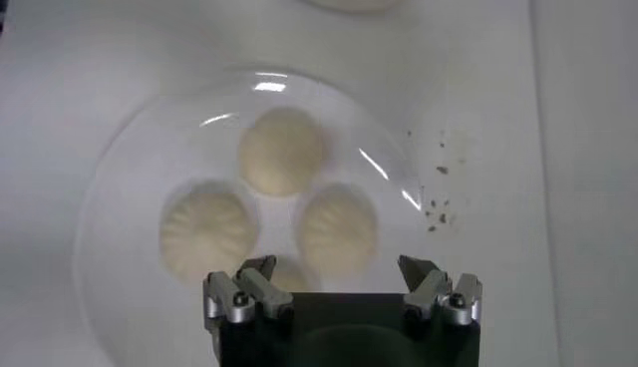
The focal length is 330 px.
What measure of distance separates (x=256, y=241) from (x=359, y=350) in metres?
0.201

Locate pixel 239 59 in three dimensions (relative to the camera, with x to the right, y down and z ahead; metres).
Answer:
(-0.084, -0.127, 0.329)

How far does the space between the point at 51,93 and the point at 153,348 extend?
243mm

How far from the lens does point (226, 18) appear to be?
33.2cm

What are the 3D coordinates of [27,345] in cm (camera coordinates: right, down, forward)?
(-23.9, 13.0, 26.3)

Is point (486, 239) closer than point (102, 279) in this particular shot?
No

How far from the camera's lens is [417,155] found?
0.356 m

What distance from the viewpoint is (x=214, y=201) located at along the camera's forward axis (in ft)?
0.997

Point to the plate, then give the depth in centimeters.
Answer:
(121, 190), 28.2 centimeters

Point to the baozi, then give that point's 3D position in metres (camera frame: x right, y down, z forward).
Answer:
(338, 229), at (0.016, 0.045, 0.326)

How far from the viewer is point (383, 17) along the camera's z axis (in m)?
0.369

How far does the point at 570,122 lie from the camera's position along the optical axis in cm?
40.1

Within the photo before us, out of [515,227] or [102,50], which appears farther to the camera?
[515,227]

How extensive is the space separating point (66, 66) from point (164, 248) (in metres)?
0.190

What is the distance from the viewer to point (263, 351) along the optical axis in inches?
4.94

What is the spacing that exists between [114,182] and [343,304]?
0.235m

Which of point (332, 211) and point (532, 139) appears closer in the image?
point (332, 211)

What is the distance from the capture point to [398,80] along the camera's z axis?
1.191 ft

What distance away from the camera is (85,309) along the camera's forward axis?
0.269 meters
